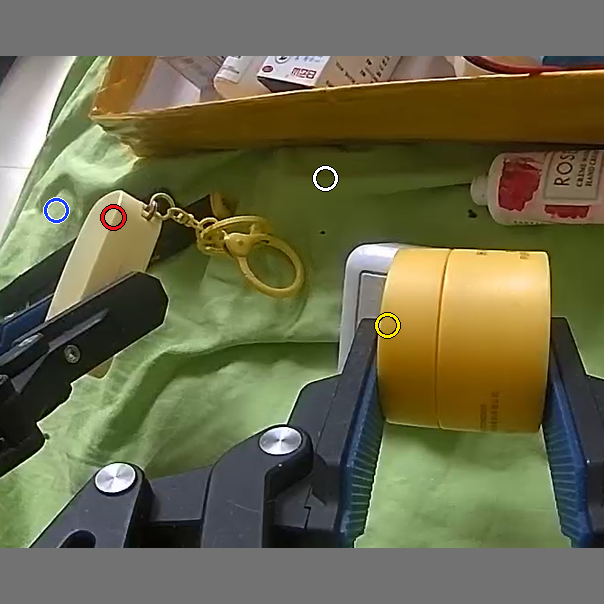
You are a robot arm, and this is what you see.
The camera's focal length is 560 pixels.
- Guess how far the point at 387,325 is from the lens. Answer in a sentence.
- The point at 387,325 sits 10.3 cm from the camera.
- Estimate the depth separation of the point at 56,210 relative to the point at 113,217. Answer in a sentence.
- Compared with the point at 113,217, the point at 56,210 is farther from the lens by 13.6 cm.
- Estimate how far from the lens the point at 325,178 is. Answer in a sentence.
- Measured from the camera, the point at 325,178 is 20.9 cm away.
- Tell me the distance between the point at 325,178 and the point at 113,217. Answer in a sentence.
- Taking depth into account, the point at 325,178 and the point at 113,217 are 8.3 cm apart.
